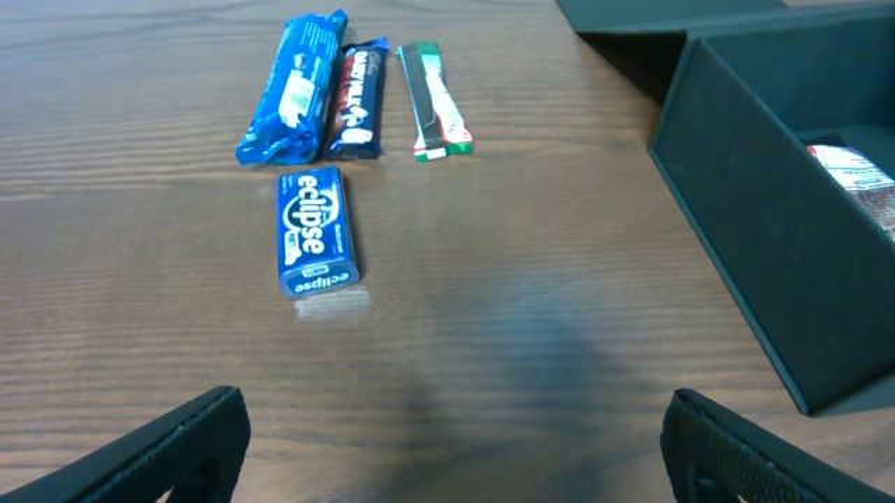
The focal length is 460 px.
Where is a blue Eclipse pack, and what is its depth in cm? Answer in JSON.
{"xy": [315, 246], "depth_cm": 23.7}
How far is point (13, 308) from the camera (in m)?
0.25
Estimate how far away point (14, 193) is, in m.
0.31
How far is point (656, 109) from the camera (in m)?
0.33
